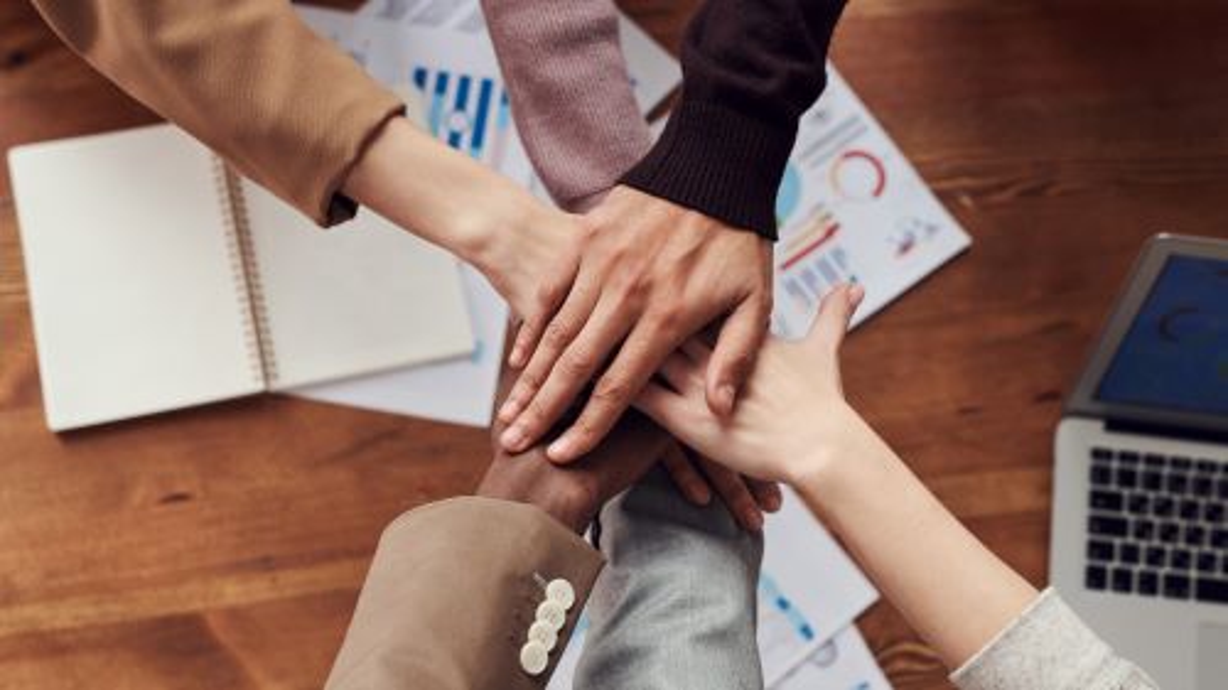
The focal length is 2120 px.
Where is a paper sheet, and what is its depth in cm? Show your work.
Position in the image: (470, 136)
Edge pixels: (431, 33), (445, 421)
Size in pixels = √((445 - 431)² + (421 - 33)²) = 388 px
Real size ≈ 28.0 cm
Depth = focal length × real size / size in pixels = 2120 × 28.0 / 388 = 153.0 cm
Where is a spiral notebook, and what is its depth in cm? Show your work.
Position in the image: (207, 283)
Edge pixels: (25, 254), (467, 322)
Size in pixels = √((467 - 25)² + (322 - 254)²) = 447 px
Real size ≈ 31.5 cm
Depth = focal length × real size / size in pixels = 2120 × 31.5 / 447 = 149.4 cm
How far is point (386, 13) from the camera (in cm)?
154.5
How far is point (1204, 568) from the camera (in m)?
1.426
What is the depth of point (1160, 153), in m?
1.530
